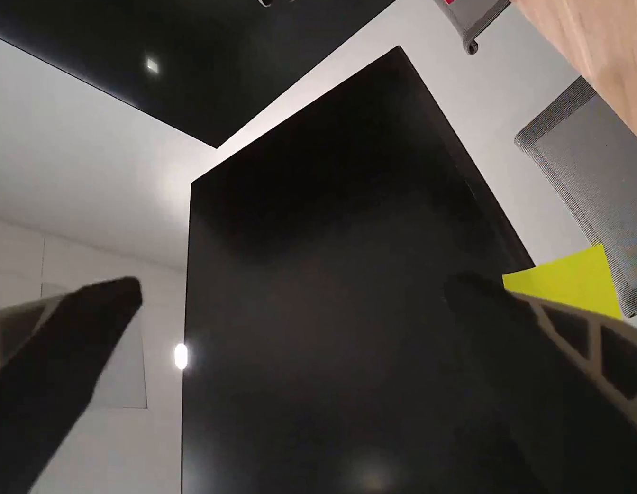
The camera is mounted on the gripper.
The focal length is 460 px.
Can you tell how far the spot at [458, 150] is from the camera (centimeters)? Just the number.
42.3
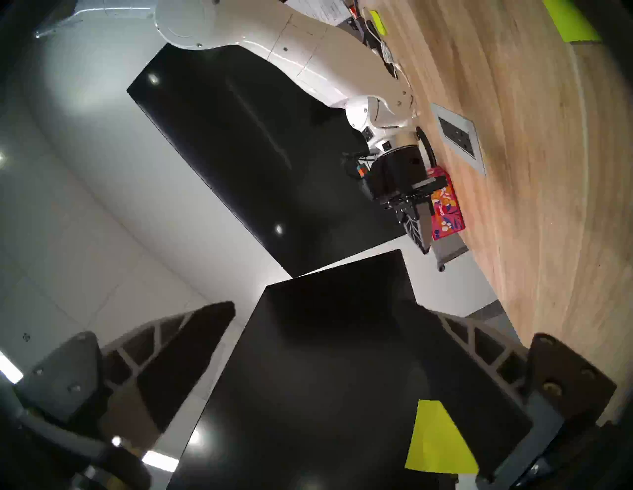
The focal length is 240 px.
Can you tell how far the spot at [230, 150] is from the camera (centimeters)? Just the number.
134.0
